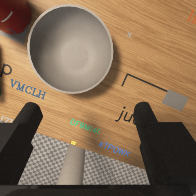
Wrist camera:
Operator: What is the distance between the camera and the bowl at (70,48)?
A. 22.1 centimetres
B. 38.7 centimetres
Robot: A. 22.1 centimetres
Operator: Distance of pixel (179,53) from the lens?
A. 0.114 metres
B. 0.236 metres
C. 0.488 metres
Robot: B. 0.236 metres
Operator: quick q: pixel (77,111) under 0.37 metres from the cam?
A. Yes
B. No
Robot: A. Yes
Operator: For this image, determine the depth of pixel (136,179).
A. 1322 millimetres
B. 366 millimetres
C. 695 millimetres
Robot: A. 1322 millimetres
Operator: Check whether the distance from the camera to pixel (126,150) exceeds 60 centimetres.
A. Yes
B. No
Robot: B. No
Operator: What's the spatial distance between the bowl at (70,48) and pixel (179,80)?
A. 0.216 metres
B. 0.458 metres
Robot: A. 0.216 metres
